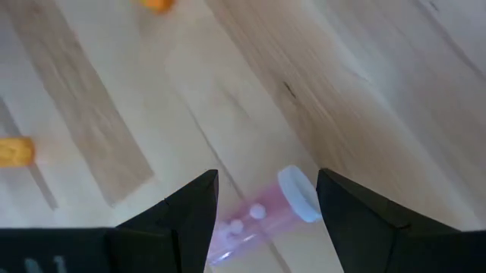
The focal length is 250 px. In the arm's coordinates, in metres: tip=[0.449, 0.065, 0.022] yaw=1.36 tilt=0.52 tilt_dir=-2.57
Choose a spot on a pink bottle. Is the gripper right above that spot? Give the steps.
Pink bottle: pixel (285, 205)
Spot straight below the gripper: (280, 173)
Error right in the picture ≈ 0.003 m
Error up in the picture ≈ -0.017 m
Picture right, in the arm's axes = (cos(yaw), sin(yaw)) = (cos(1.36), sin(1.36)) = (0.209, 0.978)
Picture up, in the arm's axes = (-sin(yaw), cos(yaw)) = (-0.978, 0.209)
Move = error right * picture right + error up * picture up = 0.003 * (0.209, 0.978) + (-0.017) * (-0.978, 0.209) = (0.017, -0.001) m
Target = tip + move = (0.449, 0.065) + (0.017, -0.001) = (0.466, 0.064) m
Distance to move = sqrt(0.017^2 + (-0.001)^2) = 0.017 m
Lined up (within 0.02 m)? 0.017 < 0.02, so yes
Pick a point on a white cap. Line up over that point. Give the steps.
White cap: pixel (296, 185)
Spot straight below the gripper: (280, 173)
Error right in the picture ≈ 0.009 m
Error up in the picture ≈ -0.005 m
Picture right, in the arm's axes = (cos(yaw), sin(yaw)) = (cos(1.36), sin(1.36)) = (0.209, 0.978)
Picture up, in the arm's axes = (-sin(yaw), cos(yaw)) = (-0.978, 0.209)
Move = error right * picture right + error up * picture up = 0.009 * (0.209, 0.978) + (-0.005) * (-0.978, 0.209) = (0.007, 0.008) m
Target = tip + move = (0.449, 0.065) + (0.007, 0.008) = (0.456, 0.073) m
Distance to move = sqrt(0.007^2 + 0.008^2) = 0.011 m
Lined up before the move (within 0.02 m)? 0.011 < 0.02, so yes
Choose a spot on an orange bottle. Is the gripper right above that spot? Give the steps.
Orange bottle: pixel (17, 150)
Spot straight below the gripper: (280, 173)
Error right in the picture ≈ -0.194 m
Error up in the picture ≈ 0.010 m
Picture right, in the arm's axes = (cos(yaw), sin(yaw)) = (cos(1.36), sin(1.36)) = (0.209, 0.978)
Picture up, in the arm's axes = (-sin(yaw), cos(yaw)) = (-0.978, 0.209)
Move = error right * picture right + error up * picture up = -0.194 * (0.209, 0.978) + 0.010 * (-0.978, 0.209) = (-0.050, -0.188) m
Target = tip + move = (0.449, 0.065) + (-0.050, -0.188) = (0.399, -0.123) m
Distance to move = sqrt((-0.050)^2 + (-0.188)^2) = 0.195 m
Lined up (within 0.02 m)? 0.195 >= 0.02, so no
